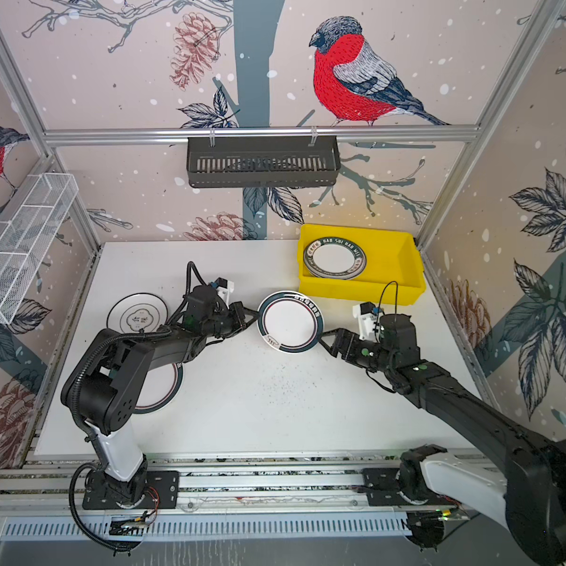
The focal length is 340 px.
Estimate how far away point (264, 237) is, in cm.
128.0
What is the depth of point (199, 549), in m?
0.68
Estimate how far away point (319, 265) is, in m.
1.11
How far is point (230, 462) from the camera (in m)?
0.80
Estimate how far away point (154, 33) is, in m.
0.81
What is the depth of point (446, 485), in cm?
59.1
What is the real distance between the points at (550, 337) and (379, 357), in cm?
38.2
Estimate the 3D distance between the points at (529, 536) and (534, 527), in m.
0.02
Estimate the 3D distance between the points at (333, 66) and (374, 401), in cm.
86.0
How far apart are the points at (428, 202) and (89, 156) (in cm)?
111.1
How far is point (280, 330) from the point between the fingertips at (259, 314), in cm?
7.3
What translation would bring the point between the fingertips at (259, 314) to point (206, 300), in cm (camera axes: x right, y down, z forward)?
-12.5, -5.0, -16.4
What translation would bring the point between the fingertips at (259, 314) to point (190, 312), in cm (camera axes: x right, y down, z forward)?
-16.1, -2.5, -15.8
